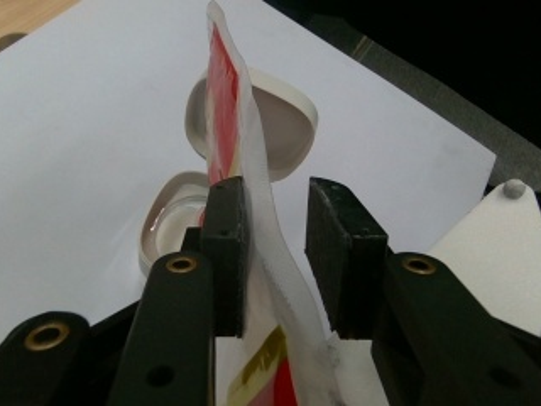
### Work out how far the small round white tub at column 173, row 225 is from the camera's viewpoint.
23.7 centimetres

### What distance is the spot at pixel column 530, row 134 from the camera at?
121.4 centimetres

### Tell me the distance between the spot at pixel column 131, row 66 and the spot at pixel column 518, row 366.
40.7 centimetres

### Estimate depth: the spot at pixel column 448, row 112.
143.2 centimetres

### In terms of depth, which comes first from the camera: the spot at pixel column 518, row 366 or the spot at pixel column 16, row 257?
the spot at pixel column 518, row 366

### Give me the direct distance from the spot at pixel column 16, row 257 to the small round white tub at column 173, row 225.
14.7 centimetres

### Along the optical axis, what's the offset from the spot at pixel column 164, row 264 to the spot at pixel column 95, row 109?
27.4 centimetres

